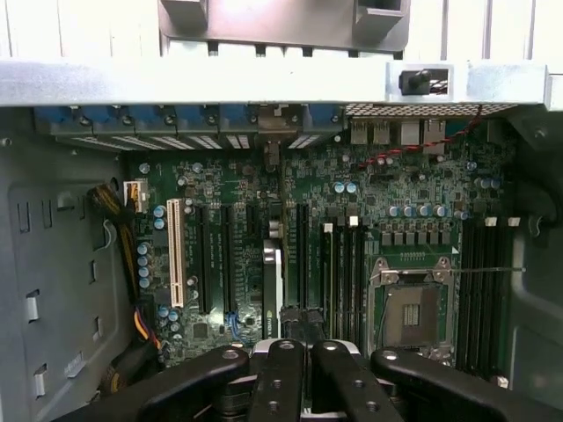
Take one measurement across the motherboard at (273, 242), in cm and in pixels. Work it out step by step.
Real size ≈ 27.7 cm
Endpoints: (137, 243), (465, 242)
Size in the image = √((465 - 137)² + (243 - 242)²) = 328 px
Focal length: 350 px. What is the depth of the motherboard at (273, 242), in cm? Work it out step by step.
Distance from the camera = focal length · real size / size in the image = 350 · 27.7 / 328 = 29.6 cm
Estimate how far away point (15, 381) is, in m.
0.150
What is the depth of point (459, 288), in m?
0.302
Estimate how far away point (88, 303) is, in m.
0.216
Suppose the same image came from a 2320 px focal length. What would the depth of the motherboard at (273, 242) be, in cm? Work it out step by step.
Distance from the camera = focal length · real size / size in the image = 2320 · 27.7 / 328 = 195.9 cm
